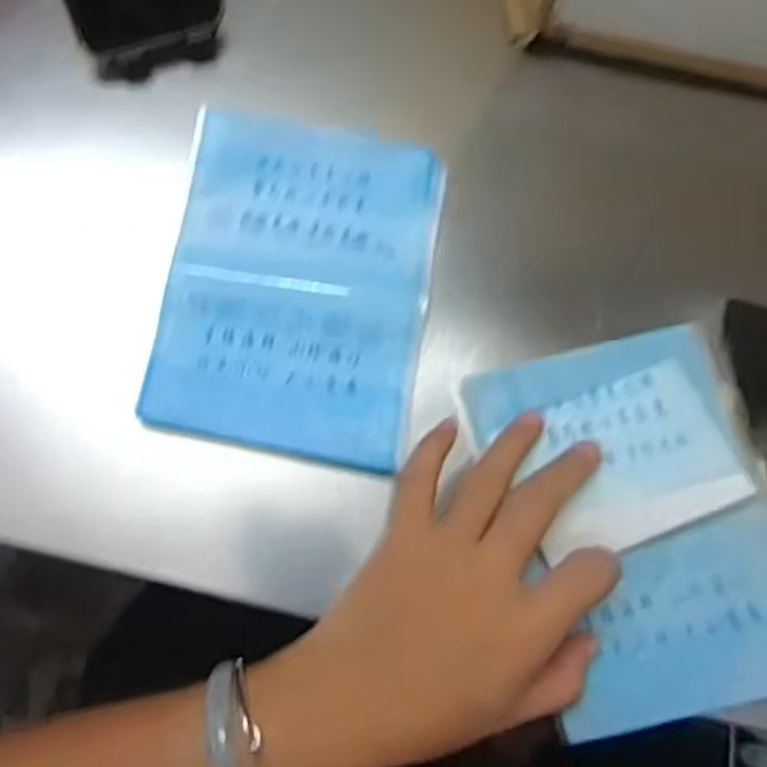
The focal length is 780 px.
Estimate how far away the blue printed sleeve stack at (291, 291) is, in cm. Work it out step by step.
Edges: (330, 129), (266, 453)
True size ≈ 15.9 cm
Size in pixels = sqrt((330 - 266)^2 + (453 - 129)^2) = 330 px
Distance = focal length * true size / size in pixels = 780 * 15.9 / 330 = 37.6 cm
